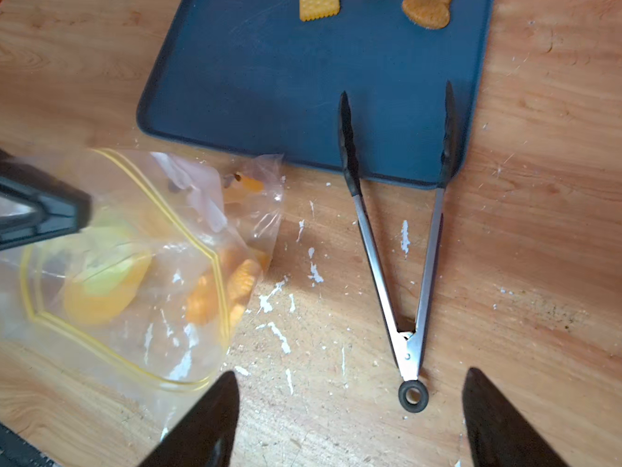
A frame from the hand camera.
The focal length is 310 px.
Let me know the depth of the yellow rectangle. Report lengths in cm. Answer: 36.4 cm
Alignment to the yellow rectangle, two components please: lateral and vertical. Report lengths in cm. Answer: left: 4.1 cm, then up: 12.4 cm
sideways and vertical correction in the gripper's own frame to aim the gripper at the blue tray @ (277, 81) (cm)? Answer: left: 8.9 cm, then up: 4.9 cm
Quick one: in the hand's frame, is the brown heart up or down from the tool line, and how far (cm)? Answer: up: 11.7 cm
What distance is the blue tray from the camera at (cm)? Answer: 35.9 cm
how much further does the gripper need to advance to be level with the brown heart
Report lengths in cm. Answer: 32.1 cm
